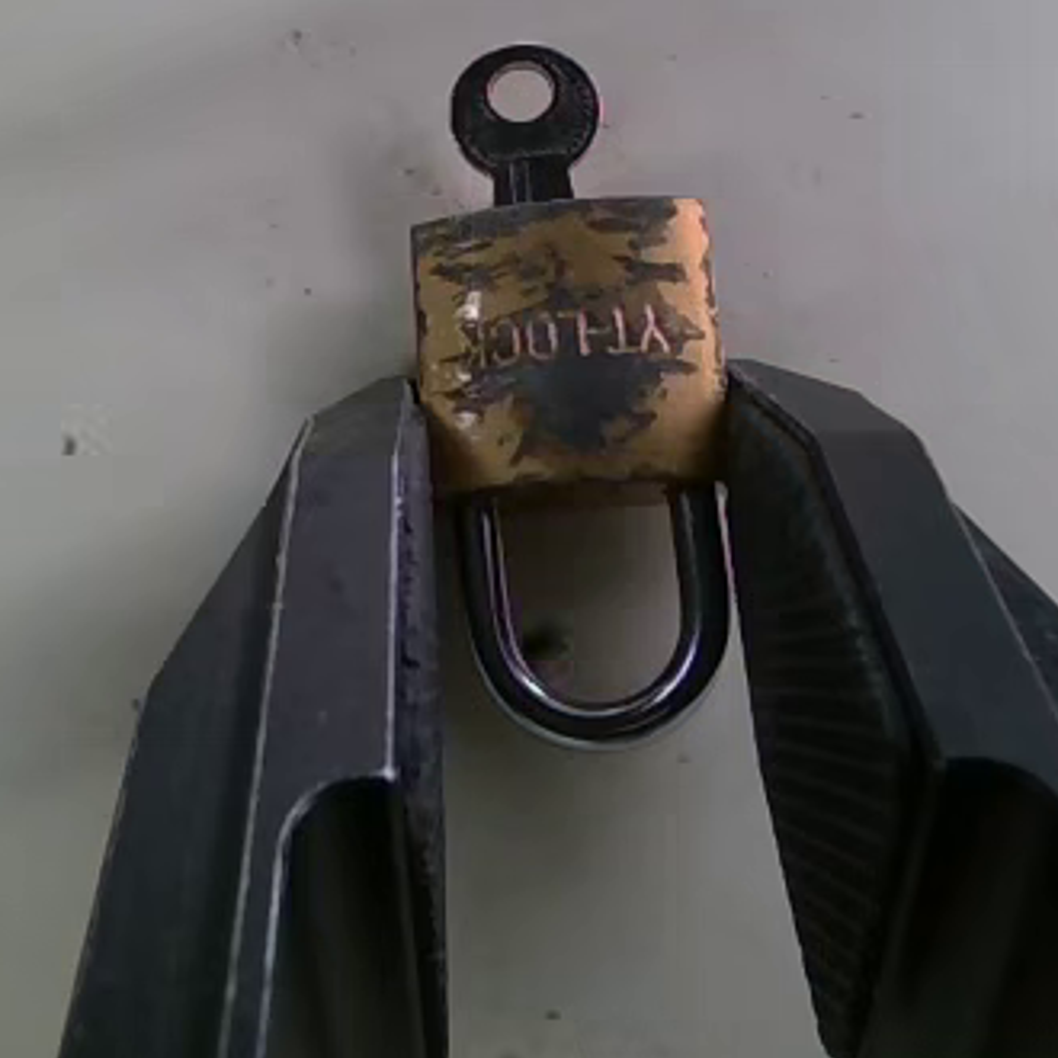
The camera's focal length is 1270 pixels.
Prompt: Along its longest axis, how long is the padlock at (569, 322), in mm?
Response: approx. 54 mm

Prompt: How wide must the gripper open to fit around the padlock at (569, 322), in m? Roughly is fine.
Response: approx. 0.02 m

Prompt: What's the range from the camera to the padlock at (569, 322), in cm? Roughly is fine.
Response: approx. 9 cm

